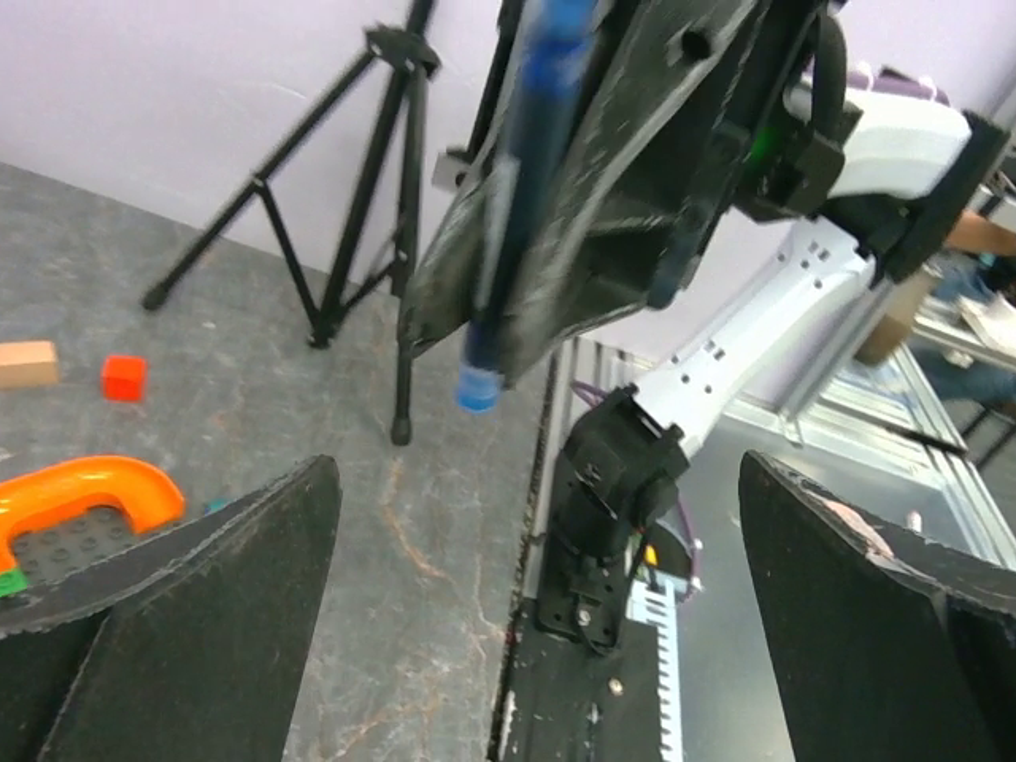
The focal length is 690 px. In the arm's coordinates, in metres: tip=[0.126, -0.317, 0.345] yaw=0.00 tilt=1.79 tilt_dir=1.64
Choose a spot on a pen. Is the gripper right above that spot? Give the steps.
Pen: at (521, 159)
Going straight down, the gripper lands: below the picture
Gap right in the picture ≈ -0.022 m
Gap up in the picture ≈ -0.001 m
Picture right, in the arm's axes = (cos(yaw), sin(yaw)) = (cos(0.00), sin(0.00)) = (1.000, 0.000)
Picture up, in the arm's axes = (-sin(yaw), cos(yaw)) = (0.000, 1.000)
Move = gap right × picture right + gap up × picture up = -0.022 × (1.000, 0.000) + (-0.001) × (0.000, 1.000) = (-0.022, -0.001) m
New position = tip + move = (0.126, -0.317) + (-0.022, -0.001) = (0.104, -0.318) m
Length of the move = √((-0.022)² + (-0.001)²) = 0.022 m
Lined up (within 0.02 m)? 0.022 ≥ 0.02, so no
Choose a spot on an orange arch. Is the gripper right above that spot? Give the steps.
Orange arch: at (53, 502)
Going straight down, the gripper lands: below the picture
Gap right in the picture ≈ -0.228 m
Gap up in the picture ≈ 0.190 m
Picture right, in the arm's axes = (cos(yaw), sin(yaw)) = (cos(0.00), sin(0.00)) = (1.000, 0.000)
Picture up, in the arm's axes = (-sin(yaw), cos(yaw)) = (0.000, 1.000)
Move = gap right × picture right + gap up × picture up = -0.228 × (1.000, 0.000) + 0.190 × (0.000, 1.000) = (-0.228, 0.190) m
New position = tip + move = (0.126, -0.317) + (-0.228, 0.190) = (-0.102, -0.127) m
Length of the move = √((-0.228)² + 0.190²) = 0.297 m
Lined up (within 0.02 m)? 0.297 ≥ 0.02, so no
